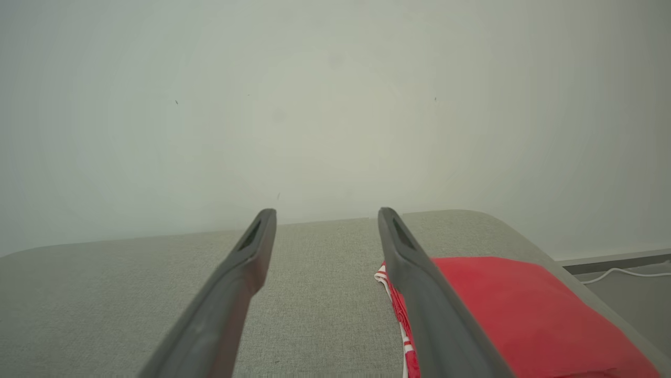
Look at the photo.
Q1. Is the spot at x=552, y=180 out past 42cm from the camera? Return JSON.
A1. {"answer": true}

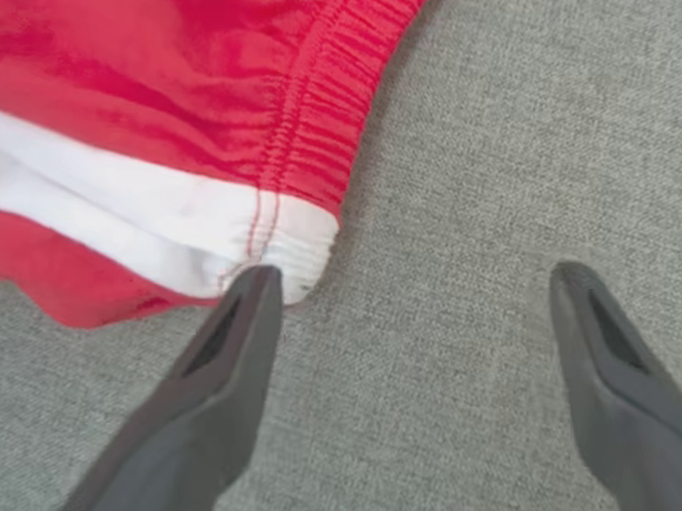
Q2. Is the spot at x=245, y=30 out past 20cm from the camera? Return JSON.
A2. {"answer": false}

